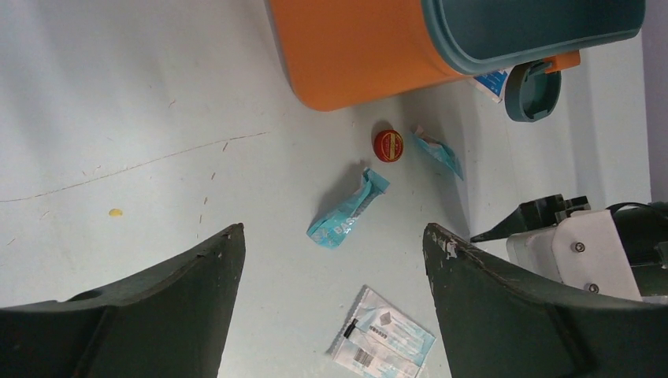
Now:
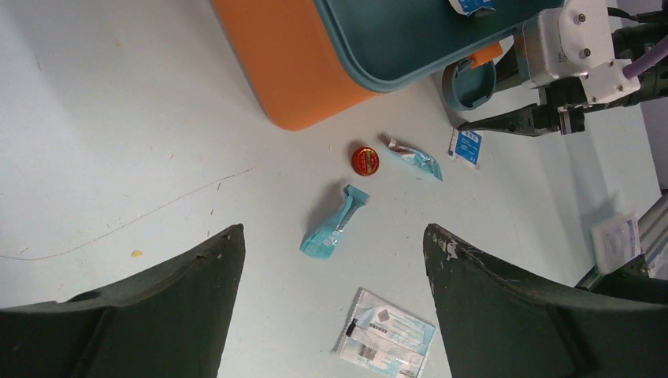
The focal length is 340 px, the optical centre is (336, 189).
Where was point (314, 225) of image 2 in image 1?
[326, 208]
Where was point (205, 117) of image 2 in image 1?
[219, 63]
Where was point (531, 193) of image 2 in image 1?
hidden
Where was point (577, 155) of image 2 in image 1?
[587, 175]
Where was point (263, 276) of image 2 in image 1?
[262, 258]
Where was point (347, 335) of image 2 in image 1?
[345, 336]
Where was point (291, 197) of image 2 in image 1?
[304, 172]
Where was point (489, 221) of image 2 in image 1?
hidden
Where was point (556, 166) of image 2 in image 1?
[568, 183]
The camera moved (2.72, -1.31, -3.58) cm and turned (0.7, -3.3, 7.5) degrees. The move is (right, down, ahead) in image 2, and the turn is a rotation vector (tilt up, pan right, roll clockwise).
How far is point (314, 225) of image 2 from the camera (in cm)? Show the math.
Same point in image 1: (326, 208)
Lens distortion: small
Corrected for the turn = (326, 208) rotated by (-0.7, 3.3, -7.5) degrees = (348, 212)
Disparity in x = 348 - 314 = 34 px
Pixels from centre = 348 - 336 = 12 px
Depth = (focal length * move right - pixels from centre * move ahead) / disparity = (340 * 2.72 - 12 * (-3.58)) / 34 = (924.8 - (-42.96)) / 34 = 967.76 / 34 = 28.5 cm
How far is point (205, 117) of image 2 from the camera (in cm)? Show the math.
Same point in image 1: (219, 63)
Lens distortion: small
Corrected for the turn = (219, 63) rotated by (-0.7, 3.3, -7.5) degrees = (226, 85)
Disparity in y = 85 - 117 = -32 px
Pixels from centre = 85 - 189 = -104 px
Depth = (focal length * move down - pixels from centre * move ahead) / disparity = (340 * (-1.31) - (-104) * (-3.58)) / (-32) = (-445.4 - 372.32) / (-32) = -817.72 / (-32) = 25.6 cm
